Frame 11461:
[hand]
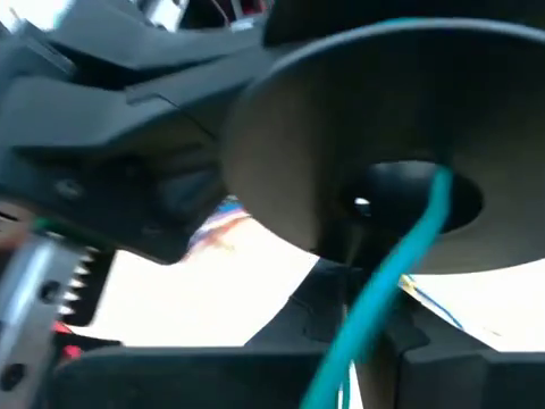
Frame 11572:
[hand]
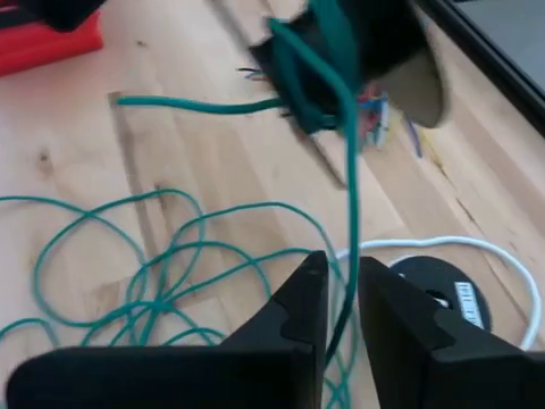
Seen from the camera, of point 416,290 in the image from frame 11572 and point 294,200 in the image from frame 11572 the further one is point 294,200 in the image from frame 11572.
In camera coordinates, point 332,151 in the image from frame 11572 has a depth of 0.297 meters.
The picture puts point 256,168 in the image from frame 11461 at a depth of 0.069 meters.
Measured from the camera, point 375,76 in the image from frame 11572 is 0.097 meters away.
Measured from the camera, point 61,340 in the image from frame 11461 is 0.101 meters away.
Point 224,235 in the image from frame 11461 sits 0.473 meters from the camera.
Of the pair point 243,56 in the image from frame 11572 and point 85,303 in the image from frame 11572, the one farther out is point 243,56 in the image from frame 11572.
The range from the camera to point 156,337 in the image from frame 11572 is 0.217 meters.
